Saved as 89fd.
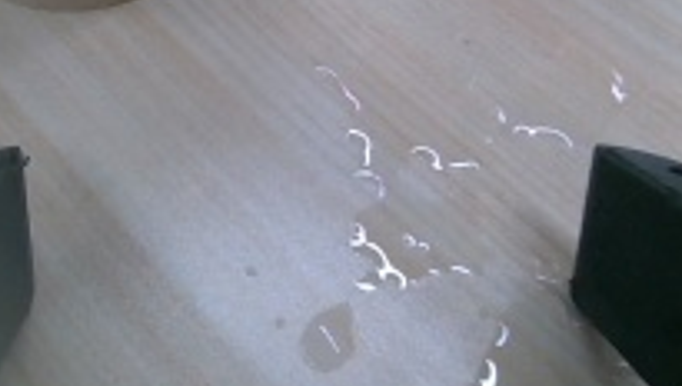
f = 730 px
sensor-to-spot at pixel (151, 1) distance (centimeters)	12.4
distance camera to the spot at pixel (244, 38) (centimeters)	12.2
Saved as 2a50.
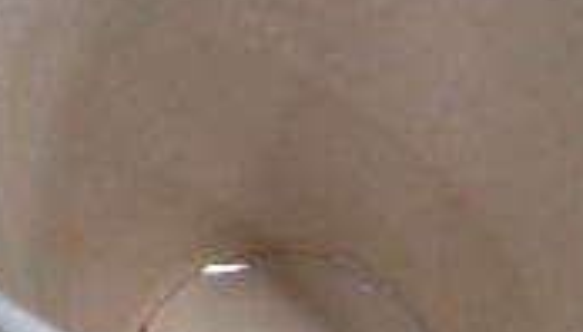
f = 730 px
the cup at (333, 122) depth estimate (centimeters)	13.0
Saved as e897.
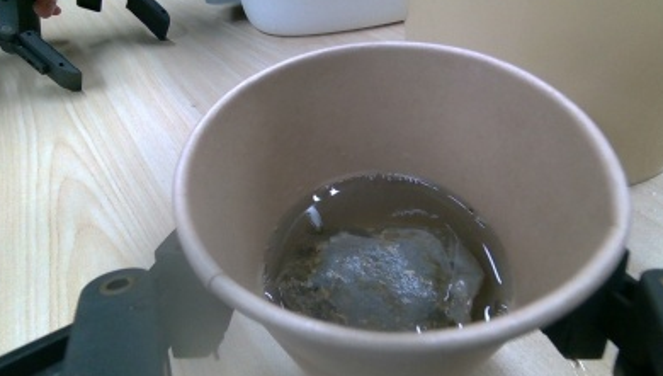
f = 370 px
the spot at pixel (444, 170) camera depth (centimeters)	11.0
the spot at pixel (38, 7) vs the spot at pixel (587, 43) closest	spot at pixel (587, 43)
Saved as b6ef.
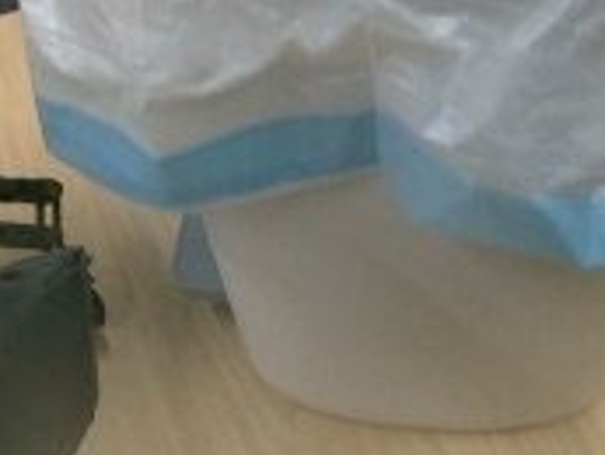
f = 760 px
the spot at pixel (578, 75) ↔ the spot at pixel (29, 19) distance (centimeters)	12.8
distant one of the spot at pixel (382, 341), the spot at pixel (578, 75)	spot at pixel (382, 341)
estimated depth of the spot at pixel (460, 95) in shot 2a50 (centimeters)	10.7
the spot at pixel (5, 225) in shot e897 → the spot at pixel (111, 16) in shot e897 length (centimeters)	28.8
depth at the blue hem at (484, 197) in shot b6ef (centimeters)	15.9
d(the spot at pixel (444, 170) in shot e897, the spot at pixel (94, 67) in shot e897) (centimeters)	30.4
